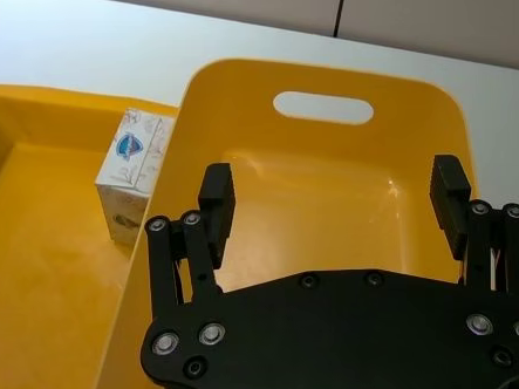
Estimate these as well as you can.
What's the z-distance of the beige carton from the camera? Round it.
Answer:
~29 centimeters
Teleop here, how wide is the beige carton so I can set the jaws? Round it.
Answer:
~3 centimeters
